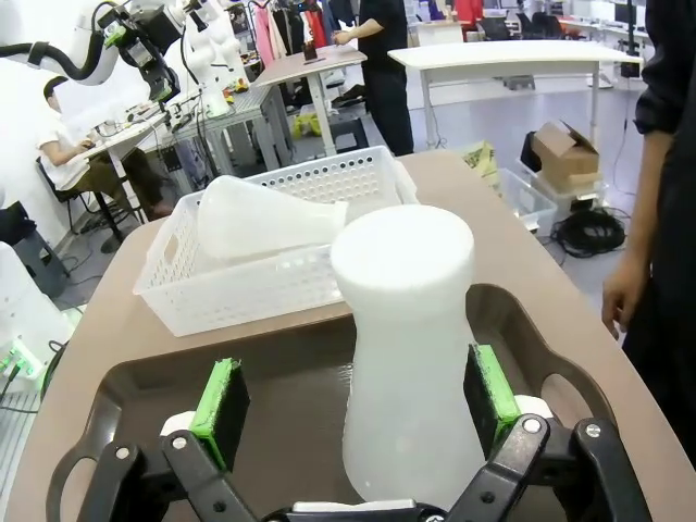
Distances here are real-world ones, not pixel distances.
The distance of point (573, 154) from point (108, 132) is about 252 cm.
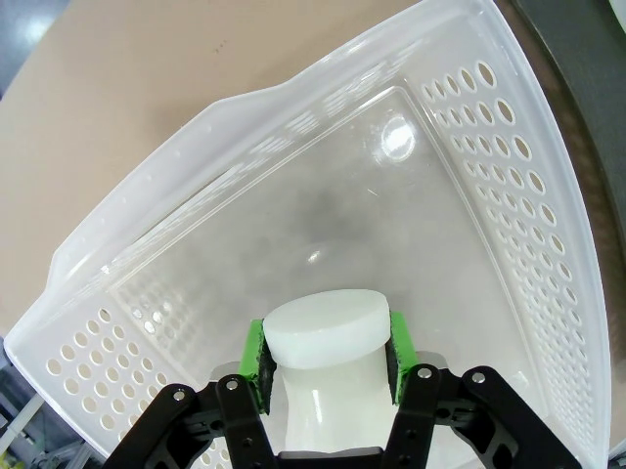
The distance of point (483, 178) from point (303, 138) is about 8 cm.
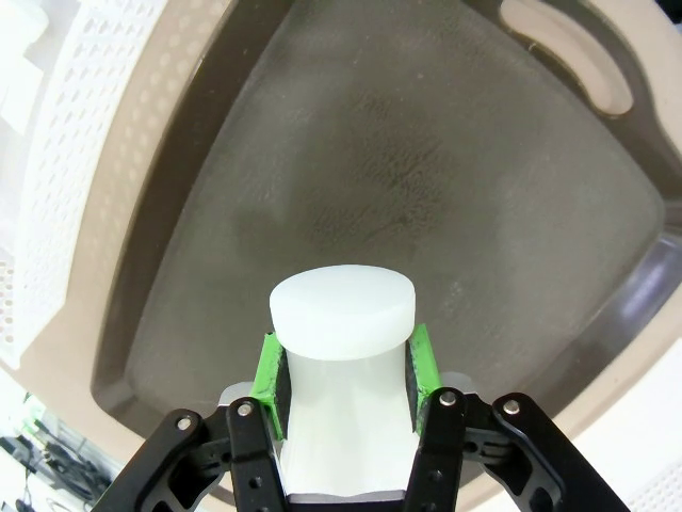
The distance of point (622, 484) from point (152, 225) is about 52 cm.
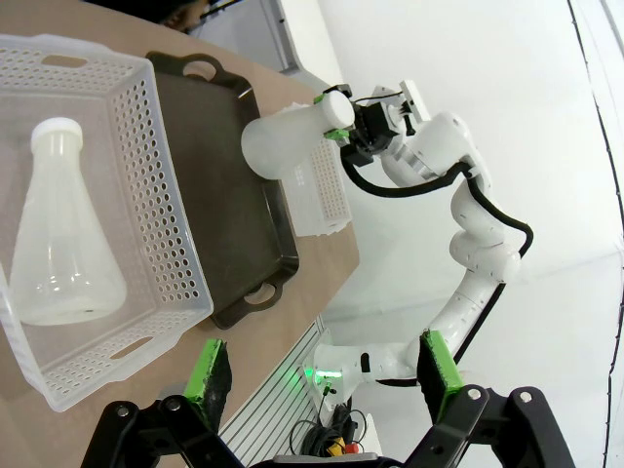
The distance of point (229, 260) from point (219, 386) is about 41 cm.
